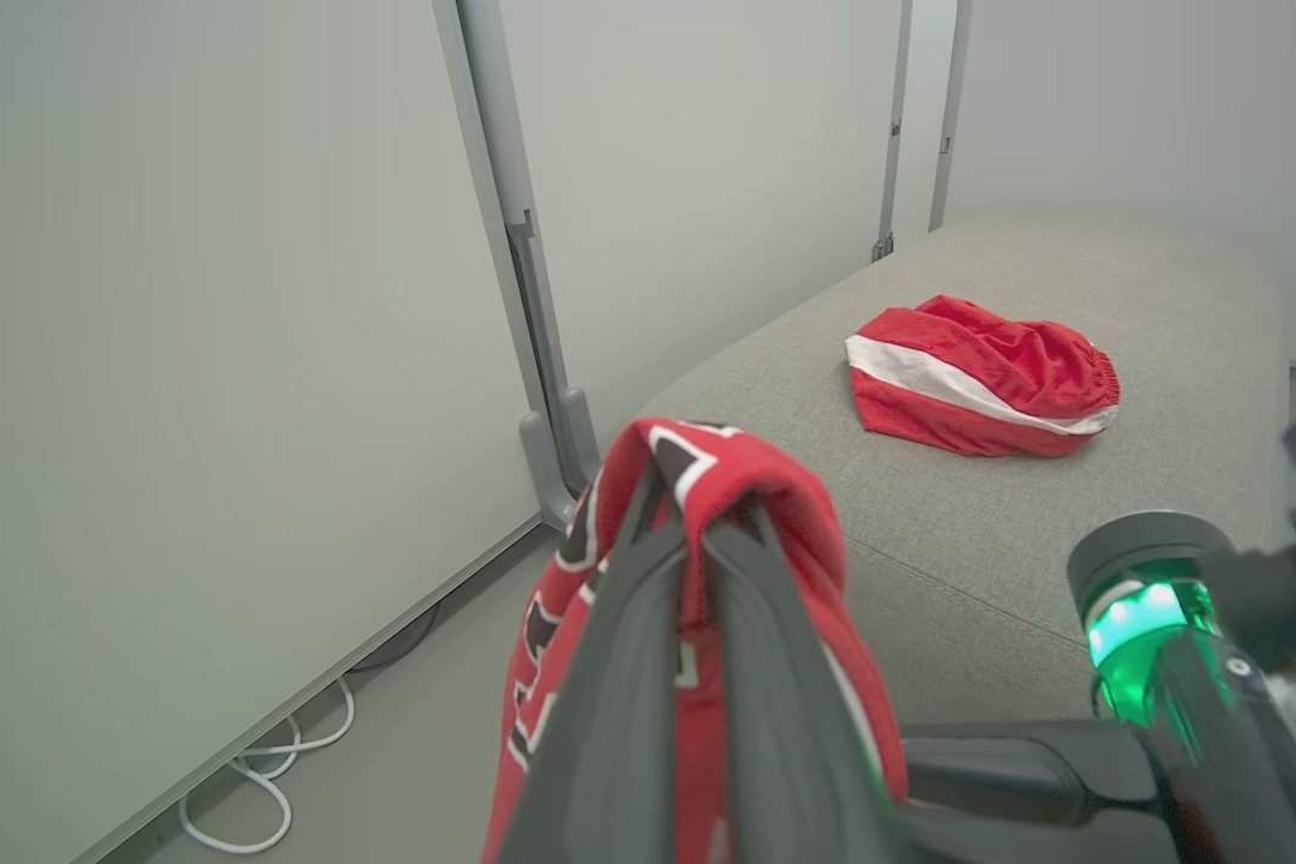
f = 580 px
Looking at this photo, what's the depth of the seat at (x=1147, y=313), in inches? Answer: About 26.3 inches.
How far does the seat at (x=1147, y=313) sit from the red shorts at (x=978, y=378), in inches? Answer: About 14.4 inches.
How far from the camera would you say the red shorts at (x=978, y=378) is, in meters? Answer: About 0.465 meters.
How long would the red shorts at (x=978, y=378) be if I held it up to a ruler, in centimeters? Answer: About 22.6 centimeters.
